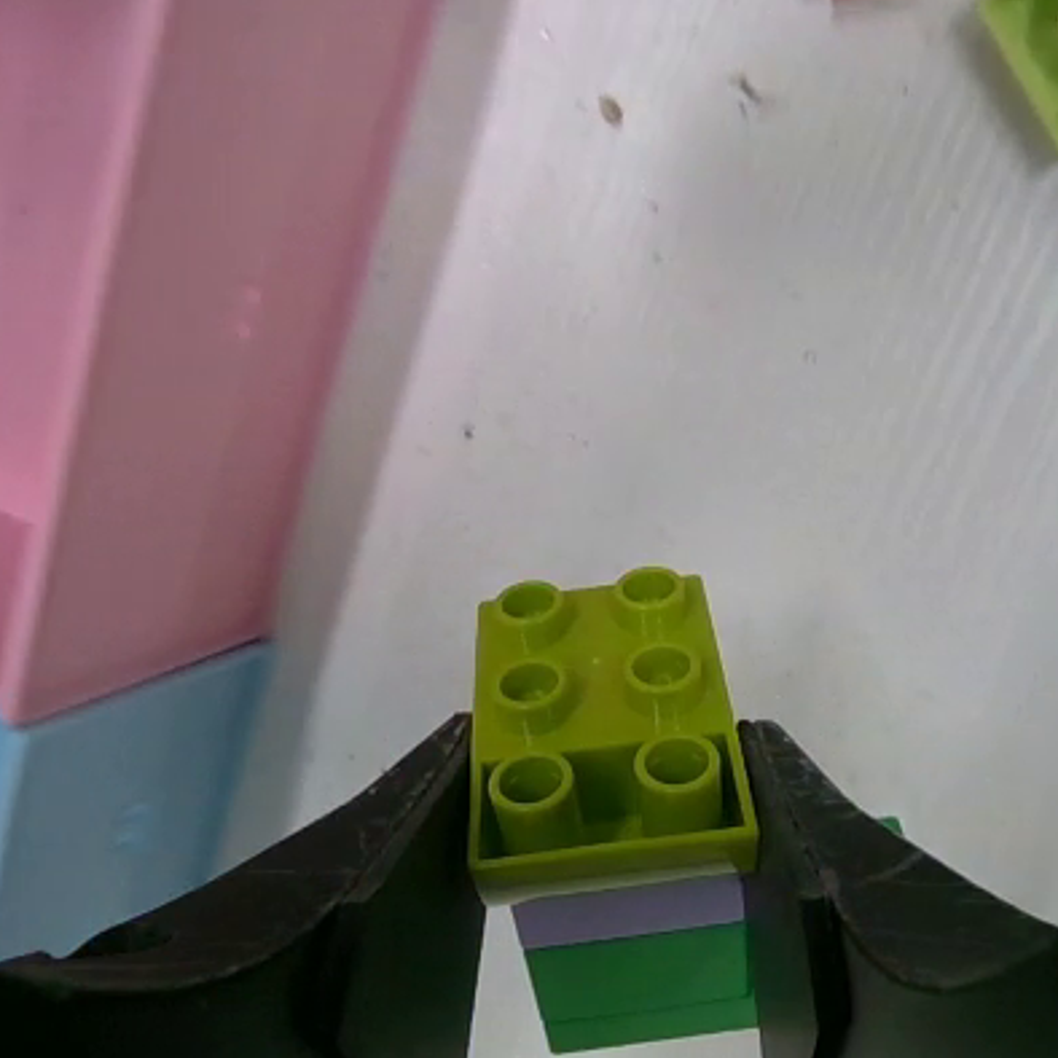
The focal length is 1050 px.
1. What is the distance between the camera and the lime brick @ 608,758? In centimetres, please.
12.1 cm.
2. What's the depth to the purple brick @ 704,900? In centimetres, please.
12.9 cm.
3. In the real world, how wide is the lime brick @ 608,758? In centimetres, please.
3.0 cm.
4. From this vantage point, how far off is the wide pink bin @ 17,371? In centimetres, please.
24.6 cm.
